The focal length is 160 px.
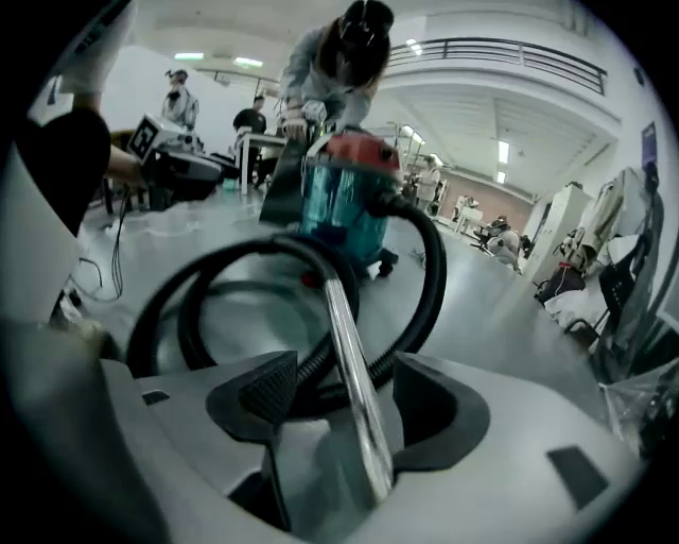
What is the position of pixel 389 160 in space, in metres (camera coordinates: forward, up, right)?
(0.369, 0.307, 0.120)

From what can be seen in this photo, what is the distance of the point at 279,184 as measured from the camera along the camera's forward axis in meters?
0.58

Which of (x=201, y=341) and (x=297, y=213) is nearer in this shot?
(x=201, y=341)

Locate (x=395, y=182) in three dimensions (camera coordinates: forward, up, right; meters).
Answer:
(0.400, 0.260, 0.140)

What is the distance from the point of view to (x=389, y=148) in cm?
36.0

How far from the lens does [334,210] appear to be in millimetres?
423

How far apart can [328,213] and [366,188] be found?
0.404 feet

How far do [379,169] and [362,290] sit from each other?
0.36 metres

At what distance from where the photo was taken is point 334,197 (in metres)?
0.40

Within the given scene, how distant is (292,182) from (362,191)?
0.36m

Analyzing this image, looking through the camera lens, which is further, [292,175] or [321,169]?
[292,175]

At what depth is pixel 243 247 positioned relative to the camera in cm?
39.3

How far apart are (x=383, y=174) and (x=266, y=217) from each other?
0.51 m

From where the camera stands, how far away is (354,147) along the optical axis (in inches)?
13.46

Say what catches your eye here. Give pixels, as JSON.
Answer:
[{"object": "hose", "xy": [435, 286]}, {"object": "tube", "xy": [343, 330]}]

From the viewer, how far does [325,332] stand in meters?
0.36

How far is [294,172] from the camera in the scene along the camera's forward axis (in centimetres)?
56.6

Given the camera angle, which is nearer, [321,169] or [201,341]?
[201,341]
